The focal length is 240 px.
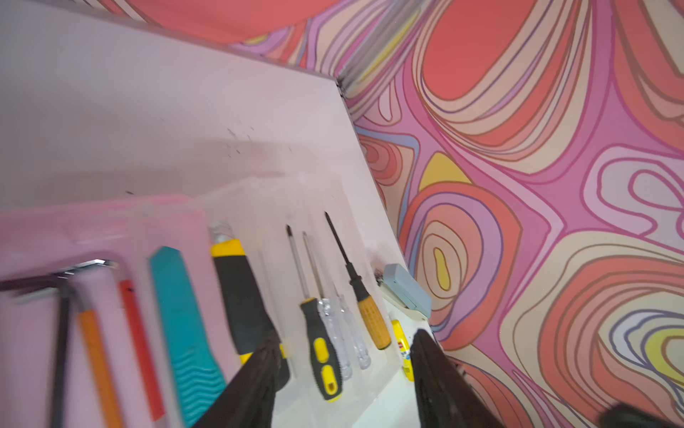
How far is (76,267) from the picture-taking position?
0.231m

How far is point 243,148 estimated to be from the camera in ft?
1.287

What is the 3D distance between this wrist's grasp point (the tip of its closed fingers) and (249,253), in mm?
166

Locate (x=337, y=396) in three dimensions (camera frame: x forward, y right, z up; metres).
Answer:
(0.213, -0.006, -0.155)

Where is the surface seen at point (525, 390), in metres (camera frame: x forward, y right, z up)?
(0.475, 0.359, -0.336)

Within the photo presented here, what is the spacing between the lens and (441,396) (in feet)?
0.224

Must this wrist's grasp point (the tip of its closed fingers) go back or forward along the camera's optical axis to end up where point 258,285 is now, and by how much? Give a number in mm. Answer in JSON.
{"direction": "forward", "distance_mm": 135}

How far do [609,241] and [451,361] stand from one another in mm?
396

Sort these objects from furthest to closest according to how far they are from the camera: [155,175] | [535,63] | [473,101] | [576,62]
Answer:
[473,101] > [535,63] > [576,62] > [155,175]

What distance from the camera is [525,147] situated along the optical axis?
413 mm

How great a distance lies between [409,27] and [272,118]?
36.6 cm

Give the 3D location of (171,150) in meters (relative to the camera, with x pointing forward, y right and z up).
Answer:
(0.324, -0.234, 0.076)

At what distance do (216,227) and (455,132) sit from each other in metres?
0.468

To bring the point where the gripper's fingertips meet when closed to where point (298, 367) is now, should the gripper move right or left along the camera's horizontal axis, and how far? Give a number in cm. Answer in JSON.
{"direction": "left", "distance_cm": 4.3}

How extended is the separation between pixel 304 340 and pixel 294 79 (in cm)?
49.2

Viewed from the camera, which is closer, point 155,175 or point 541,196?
point 155,175

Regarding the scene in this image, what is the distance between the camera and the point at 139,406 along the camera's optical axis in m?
0.228

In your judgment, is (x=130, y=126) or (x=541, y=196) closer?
(x=130, y=126)

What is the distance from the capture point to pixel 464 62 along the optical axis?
1.523 ft

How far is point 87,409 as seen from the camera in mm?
209

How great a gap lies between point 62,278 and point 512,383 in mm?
716

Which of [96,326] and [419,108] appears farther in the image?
[419,108]

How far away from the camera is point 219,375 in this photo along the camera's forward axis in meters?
0.205

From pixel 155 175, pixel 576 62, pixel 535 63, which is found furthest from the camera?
pixel 535 63

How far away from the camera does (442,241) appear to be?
549mm

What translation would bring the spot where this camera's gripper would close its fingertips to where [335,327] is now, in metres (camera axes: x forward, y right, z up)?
(0.153, -0.008, -0.063)

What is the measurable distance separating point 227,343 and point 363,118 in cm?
58.7
